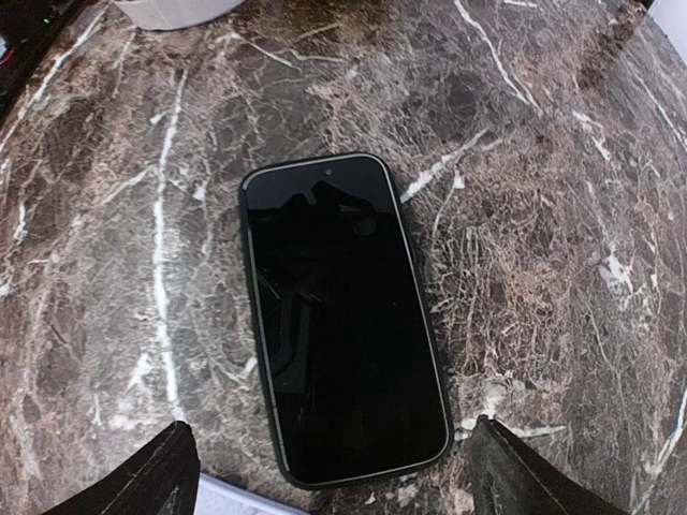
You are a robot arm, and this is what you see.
Q1. Can you tell me the distance from the gripper's fingers to the black phone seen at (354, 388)? Use millimetres.
A1. ~52 millimeters

